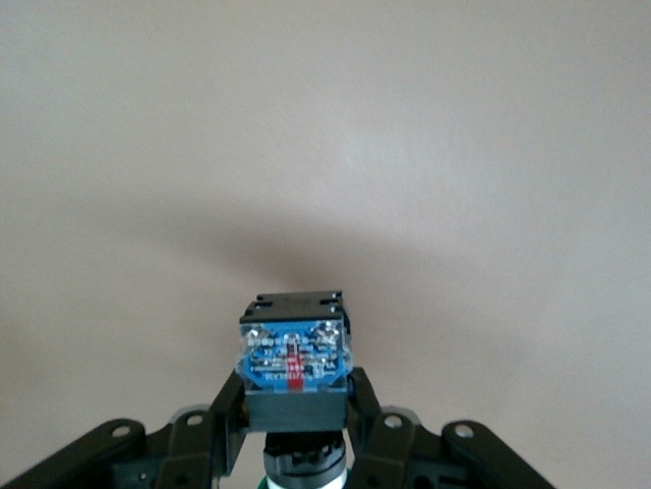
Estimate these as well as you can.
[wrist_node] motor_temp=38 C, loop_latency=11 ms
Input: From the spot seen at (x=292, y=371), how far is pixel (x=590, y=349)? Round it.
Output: 25cm
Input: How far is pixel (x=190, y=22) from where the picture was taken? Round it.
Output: 26cm
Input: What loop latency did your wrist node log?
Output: The logged loop latency was 11 ms.
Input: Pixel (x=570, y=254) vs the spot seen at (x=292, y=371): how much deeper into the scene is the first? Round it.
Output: 15cm
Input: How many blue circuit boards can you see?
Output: Just one.
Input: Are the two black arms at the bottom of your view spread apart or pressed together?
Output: They are spread apart, reaching out to the left and right.
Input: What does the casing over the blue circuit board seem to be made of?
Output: It seems to be made of clear plastic.
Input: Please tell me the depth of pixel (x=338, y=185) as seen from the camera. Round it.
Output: 27cm
